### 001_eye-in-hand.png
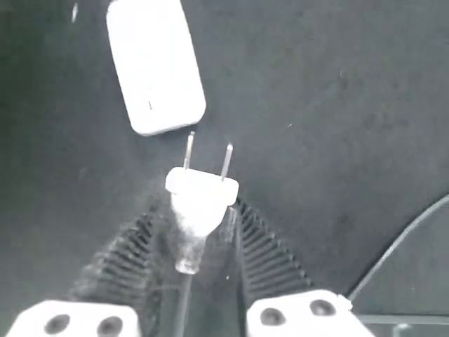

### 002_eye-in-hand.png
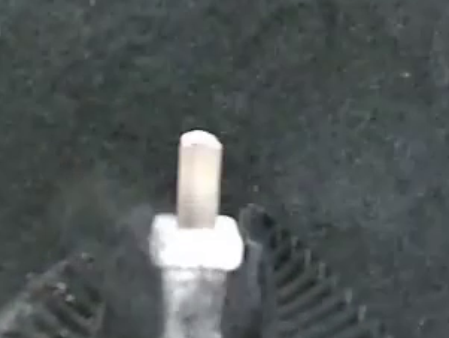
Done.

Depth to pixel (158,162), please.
About 12.1 cm

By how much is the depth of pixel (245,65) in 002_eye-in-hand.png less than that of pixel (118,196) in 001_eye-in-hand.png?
3.0 cm

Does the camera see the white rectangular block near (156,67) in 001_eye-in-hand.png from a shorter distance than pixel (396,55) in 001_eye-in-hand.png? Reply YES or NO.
YES

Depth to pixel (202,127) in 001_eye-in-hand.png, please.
About 15.1 cm

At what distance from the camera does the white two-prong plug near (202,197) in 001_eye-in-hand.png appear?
About 11.0 cm

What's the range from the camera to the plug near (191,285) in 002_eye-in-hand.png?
About 10.9 cm

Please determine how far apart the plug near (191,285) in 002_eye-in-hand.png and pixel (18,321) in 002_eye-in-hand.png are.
About 2.8 cm

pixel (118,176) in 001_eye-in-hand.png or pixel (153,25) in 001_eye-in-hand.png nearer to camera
Pixel (153,25) in 001_eye-in-hand.png

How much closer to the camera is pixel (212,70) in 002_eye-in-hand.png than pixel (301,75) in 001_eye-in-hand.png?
3.7 cm

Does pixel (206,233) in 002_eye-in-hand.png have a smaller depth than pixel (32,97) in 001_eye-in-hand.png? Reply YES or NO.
YES

